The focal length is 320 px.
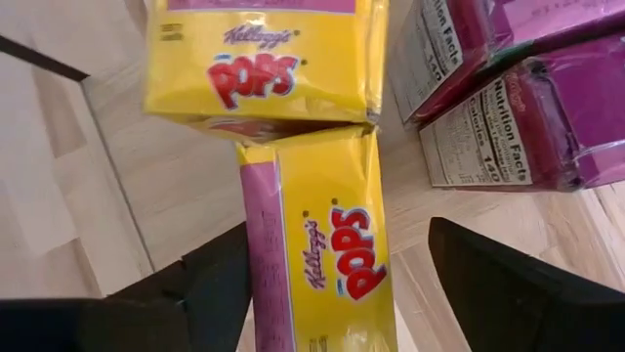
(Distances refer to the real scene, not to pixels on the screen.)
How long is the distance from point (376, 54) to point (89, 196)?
0.282 m

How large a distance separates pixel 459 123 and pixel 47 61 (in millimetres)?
239

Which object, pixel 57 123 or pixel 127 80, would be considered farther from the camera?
pixel 57 123

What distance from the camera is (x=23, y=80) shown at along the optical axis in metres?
0.273

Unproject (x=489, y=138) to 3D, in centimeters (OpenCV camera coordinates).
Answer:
(6.0, -1.4, 11.1)

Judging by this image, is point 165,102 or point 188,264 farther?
point 165,102

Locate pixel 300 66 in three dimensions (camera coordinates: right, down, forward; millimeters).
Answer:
(-5, -31, 88)

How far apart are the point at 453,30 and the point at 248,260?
0.094 metres

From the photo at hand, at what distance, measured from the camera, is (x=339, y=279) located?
86mm

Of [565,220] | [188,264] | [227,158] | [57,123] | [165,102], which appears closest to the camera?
[188,264]

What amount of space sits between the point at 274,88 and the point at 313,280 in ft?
0.176

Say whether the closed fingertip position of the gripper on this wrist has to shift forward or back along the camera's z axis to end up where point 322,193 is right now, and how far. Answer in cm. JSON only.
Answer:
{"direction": "back", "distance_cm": 2.3}

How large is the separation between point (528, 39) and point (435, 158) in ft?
0.318

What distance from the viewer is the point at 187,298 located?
58 mm

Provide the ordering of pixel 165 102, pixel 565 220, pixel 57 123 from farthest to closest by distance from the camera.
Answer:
pixel 57 123, pixel 565 220, pixel 165 102

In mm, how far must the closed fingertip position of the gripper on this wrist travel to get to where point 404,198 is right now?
111

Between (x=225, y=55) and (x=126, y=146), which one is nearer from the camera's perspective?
(x=225, y=55)

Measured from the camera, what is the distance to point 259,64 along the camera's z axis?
0.088 m

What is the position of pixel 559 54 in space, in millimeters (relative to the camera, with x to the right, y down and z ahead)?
(68, -35, 89)

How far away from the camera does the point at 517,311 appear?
0.065 meters

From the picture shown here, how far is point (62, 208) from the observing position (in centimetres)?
27.0

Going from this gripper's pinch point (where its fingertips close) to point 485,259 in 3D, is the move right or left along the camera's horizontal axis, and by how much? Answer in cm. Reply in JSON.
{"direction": "right", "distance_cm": 2.9}

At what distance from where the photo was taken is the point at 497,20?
8.9 cm

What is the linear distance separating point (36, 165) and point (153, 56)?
0.875 ft

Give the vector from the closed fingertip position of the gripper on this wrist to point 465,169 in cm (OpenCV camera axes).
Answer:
(5.5, -2.2, 3.1)

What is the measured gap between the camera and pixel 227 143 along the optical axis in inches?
8.67

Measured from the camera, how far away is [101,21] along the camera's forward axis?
0.888ft
